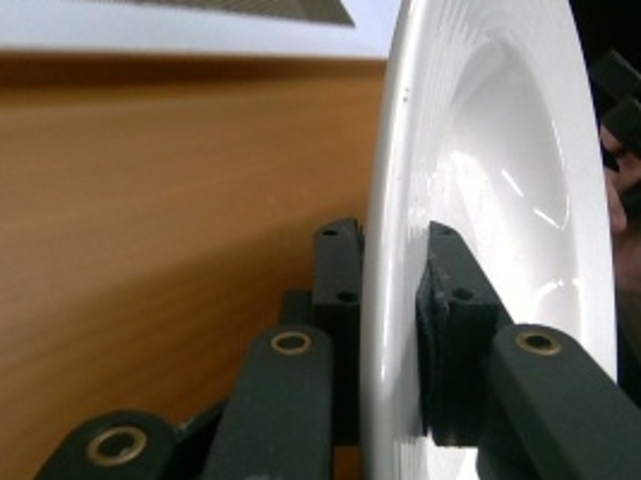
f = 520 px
Quick one: depth of point (85, 361) (mm)? Leave out the unit.
119
how far away is point (399, 102) from the camera in this shot
Use mm. Leave out the unit.
75
Distance of point (596, 22) relative to point (270, 135) (mm)? Leave out the unit.
1039
From the camera's point of view, is point (315, 418) or point (596, 22) farther away?
point (596, 22)
